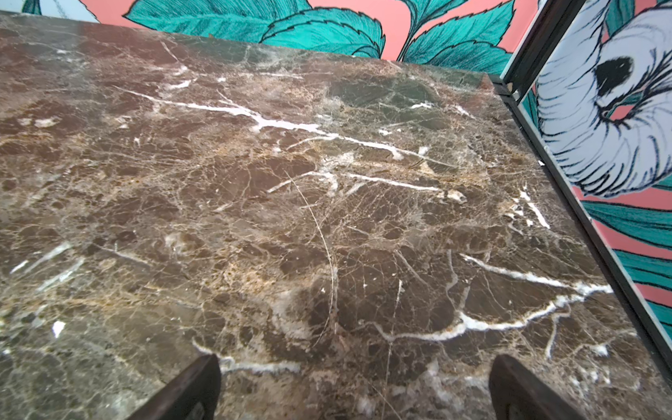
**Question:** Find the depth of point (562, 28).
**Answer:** Roughly 13.2 in.

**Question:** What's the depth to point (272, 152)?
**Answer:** The camera is 9.6 in from point (272, 152).

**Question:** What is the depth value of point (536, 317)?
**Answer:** Depth: 6.9 in.

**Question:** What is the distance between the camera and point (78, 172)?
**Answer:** It's roughly 8.4 in from the lens.

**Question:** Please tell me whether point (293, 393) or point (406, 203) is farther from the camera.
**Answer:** The farther one is point (406, 203).

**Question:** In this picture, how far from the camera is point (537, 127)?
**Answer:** Its depth is about 14.8 in.

